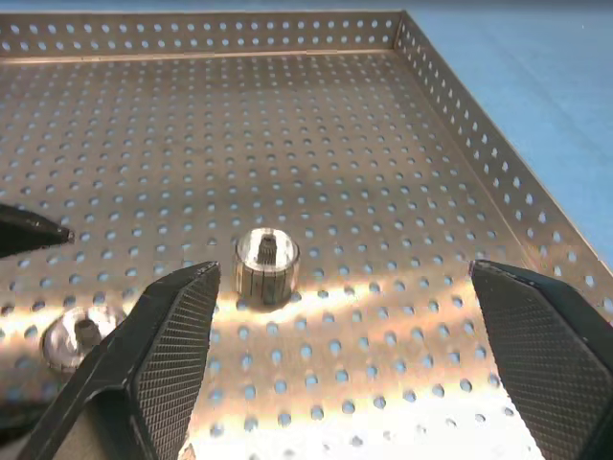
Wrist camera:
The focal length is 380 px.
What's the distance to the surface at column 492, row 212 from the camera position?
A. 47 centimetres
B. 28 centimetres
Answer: B
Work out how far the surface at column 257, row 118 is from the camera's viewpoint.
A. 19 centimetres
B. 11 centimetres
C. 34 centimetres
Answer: C
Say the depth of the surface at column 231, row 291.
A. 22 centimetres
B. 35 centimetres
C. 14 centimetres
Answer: A
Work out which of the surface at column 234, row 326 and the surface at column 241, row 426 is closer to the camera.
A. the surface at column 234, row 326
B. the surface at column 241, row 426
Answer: B
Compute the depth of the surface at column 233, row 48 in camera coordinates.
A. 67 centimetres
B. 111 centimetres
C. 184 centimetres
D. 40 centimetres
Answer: D
